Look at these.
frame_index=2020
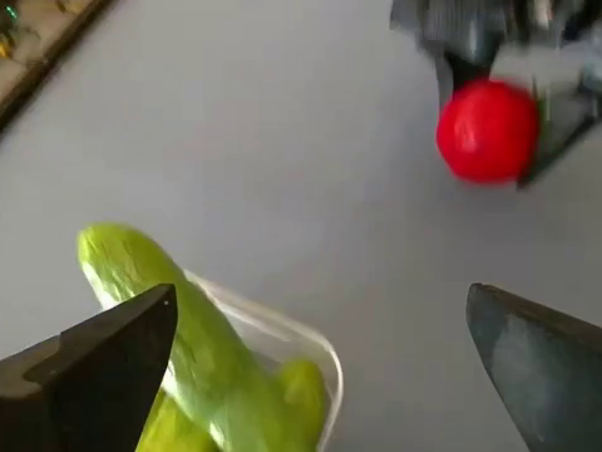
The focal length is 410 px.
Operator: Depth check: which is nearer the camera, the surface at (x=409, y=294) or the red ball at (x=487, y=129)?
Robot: The red ball at (x=487, y=129).
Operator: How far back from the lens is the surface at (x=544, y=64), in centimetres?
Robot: 35.2 cm.
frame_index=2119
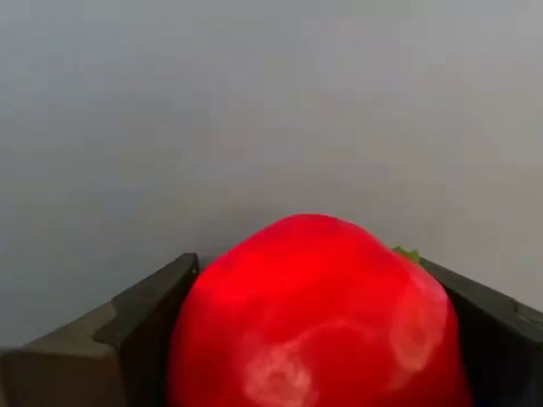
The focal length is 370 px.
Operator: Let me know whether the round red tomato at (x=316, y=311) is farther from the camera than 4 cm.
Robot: Yep.
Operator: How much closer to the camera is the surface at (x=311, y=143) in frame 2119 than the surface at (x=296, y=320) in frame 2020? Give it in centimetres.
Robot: 16.6 cm.
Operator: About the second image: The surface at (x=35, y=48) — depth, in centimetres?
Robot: 9.4 cm.
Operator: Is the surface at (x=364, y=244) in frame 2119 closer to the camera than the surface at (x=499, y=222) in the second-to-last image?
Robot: Yep.
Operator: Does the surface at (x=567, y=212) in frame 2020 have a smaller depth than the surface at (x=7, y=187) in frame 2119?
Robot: Nope.
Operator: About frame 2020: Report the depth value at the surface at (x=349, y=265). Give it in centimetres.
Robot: 30.0 cm.
